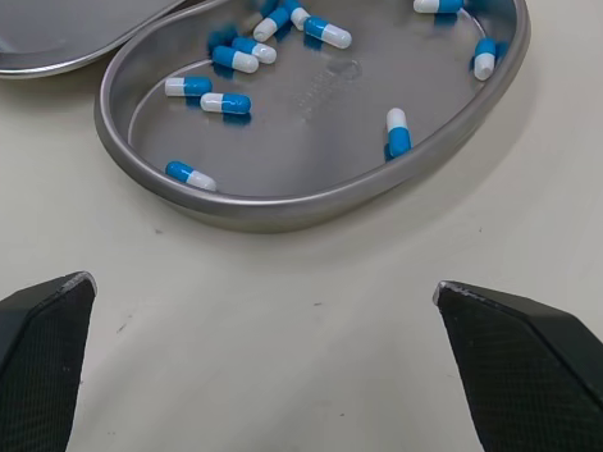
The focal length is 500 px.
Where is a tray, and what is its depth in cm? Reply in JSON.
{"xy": [289, 167], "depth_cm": 18.4}
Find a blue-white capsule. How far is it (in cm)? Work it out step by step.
Pixel: (319, 28)
Opposite edges: (305, 22), (350, 44)
Size in pixels = √((350 − 305)² + (44 − 22)²) = 50 px
True size ≈ 2.2 cm
Depth = focal length × true size / size in pixels = 500 × 2.2 / 50 = 22.0 cm
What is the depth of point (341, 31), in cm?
21.0
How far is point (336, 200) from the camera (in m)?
0.153
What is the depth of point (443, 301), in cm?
10.3
